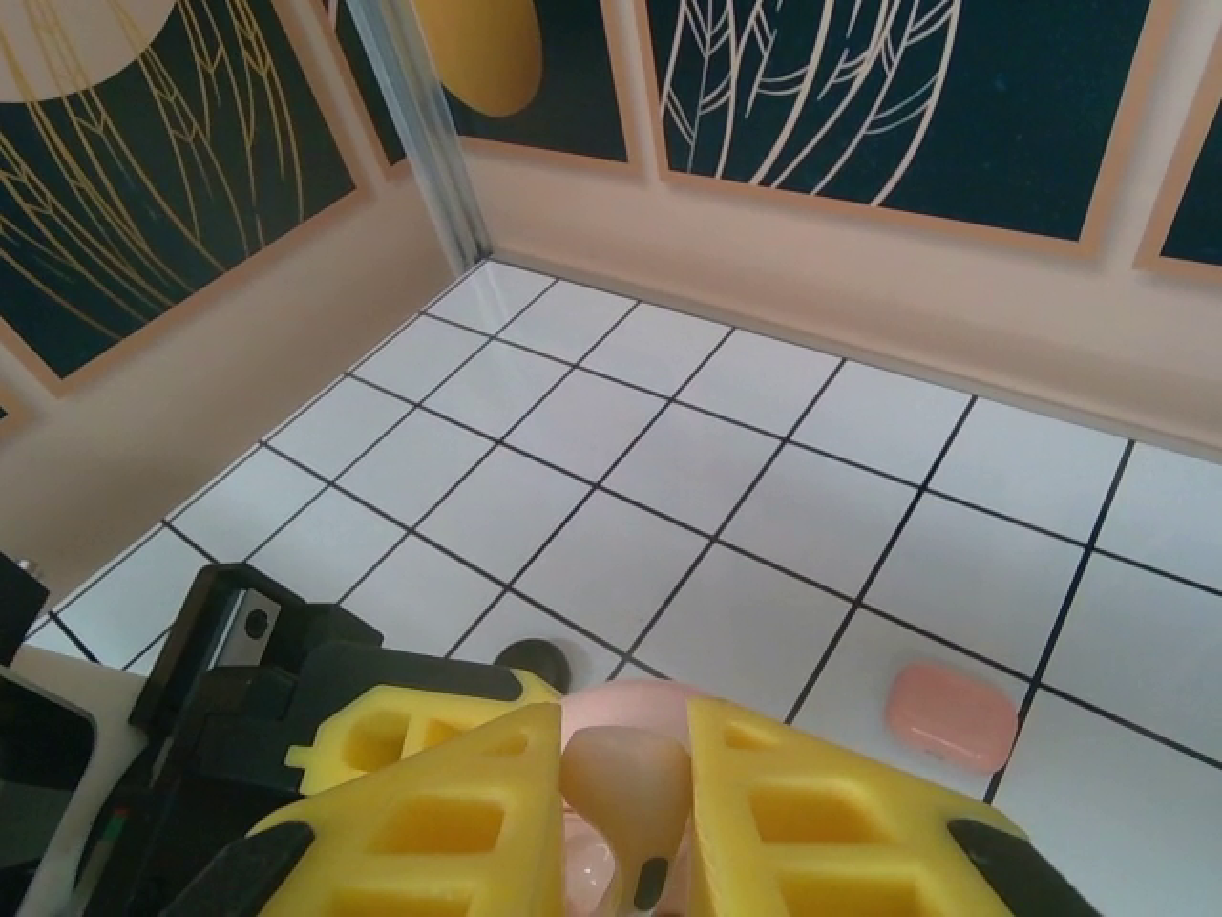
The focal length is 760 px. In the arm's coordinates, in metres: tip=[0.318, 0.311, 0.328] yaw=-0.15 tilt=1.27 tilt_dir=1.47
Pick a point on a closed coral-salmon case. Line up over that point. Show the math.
Closed coral-salmon case: at (953, 717)
Going straight down, the gripper lands at: (627, 744)
Gap right in the picture: about 0.118 m
Gap up in the picture: about 0.139 m
Picture right, in the arm's axes = (cos(yaw), sin(yaw)) = (cos(-0.15), sin(-0.15)) = (0.989, -0.149)
Picture up, in the arm's axes = (-sin(yaw), cos(yaw)) = (0.149, 0.989)
Move = gap right * picture right + gap up * picture up = 0.118 * (0.989, -0.149) + 0.139 * (0.149, 0.989) = (0.137, 0.120) m
Target = tip + move = (0.318, 0.311) + (0.137, 0.120) = (0.455, 0.431) m
Distance to move = sqrt(0.137^2 + 0.120^2) = 0.182 m
Lined up before moving (within 0.02 m)? 0.182 >= 0.02, so no
